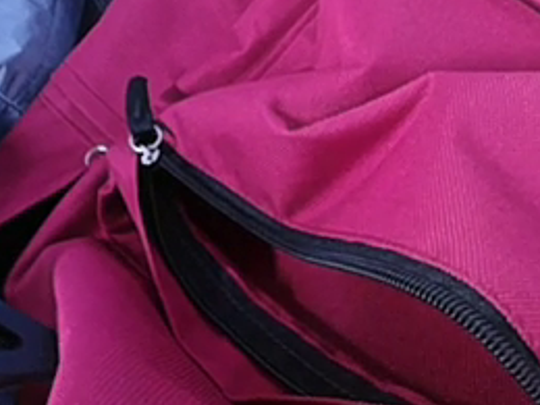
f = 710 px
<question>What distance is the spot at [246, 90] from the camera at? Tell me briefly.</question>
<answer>Looking through the camera, the spot at [246, 90] is about 24.3 cm away.</answer>
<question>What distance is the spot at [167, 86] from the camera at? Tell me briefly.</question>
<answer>Looking through the camera, the spot at [167, 86] is about 31.2 cm away.</answer>
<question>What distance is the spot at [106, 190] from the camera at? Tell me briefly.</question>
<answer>Looking through the camera, the spot at [106, 190] is about 27.4 cm away.</answer>
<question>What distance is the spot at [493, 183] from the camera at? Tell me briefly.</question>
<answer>Looking through the camera, the spot at [493, 183] is about 18.7 cm away.</answer>
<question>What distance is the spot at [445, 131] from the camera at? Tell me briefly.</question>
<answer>Looking through the camera, the spot at [445, 131] is about 19.7 cm away.</answer>
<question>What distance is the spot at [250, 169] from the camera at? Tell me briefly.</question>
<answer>Looking through the camera, the spot at [250, 169] is about 22.4 cm away.</answer>
